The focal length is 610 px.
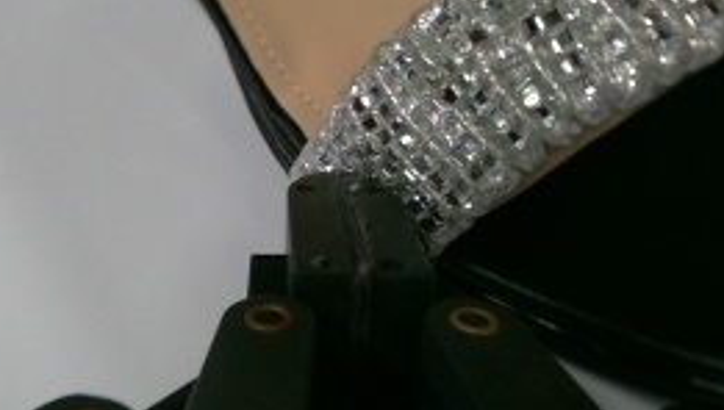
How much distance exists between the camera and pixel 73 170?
14.6cm

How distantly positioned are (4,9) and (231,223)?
11.5cm

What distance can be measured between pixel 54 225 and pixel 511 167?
0.11 m

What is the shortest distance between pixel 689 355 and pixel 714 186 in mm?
28

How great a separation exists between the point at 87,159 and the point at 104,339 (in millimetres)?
48

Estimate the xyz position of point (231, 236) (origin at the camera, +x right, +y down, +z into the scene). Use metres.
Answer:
(-0.029, 0.007, 0.134)

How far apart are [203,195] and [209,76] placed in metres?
0.04

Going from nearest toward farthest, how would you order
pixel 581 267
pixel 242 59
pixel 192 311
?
pixel 581 267 → pixel 192 311 → pixel 242 59

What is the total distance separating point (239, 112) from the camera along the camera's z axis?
0.489ft

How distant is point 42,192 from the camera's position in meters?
0.14

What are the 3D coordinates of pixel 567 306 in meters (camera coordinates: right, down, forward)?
(0.031, 0.015, 0.098)

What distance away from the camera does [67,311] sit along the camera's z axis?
129 mm

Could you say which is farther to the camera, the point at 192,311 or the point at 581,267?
the point at 192,311

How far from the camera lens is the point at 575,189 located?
10.9cm

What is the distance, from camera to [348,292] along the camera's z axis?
0.250 ft

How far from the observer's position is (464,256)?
0.10 m

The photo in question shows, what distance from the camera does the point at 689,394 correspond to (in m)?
0.09

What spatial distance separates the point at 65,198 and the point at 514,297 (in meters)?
0.11

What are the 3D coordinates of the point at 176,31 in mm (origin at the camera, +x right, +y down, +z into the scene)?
(-52, -49, 163)

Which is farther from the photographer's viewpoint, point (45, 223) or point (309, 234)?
point (45, 223)

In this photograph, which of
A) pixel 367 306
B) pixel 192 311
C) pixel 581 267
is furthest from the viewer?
pixel 192 311

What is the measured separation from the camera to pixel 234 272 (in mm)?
130

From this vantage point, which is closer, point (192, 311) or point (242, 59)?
point (192, 311)
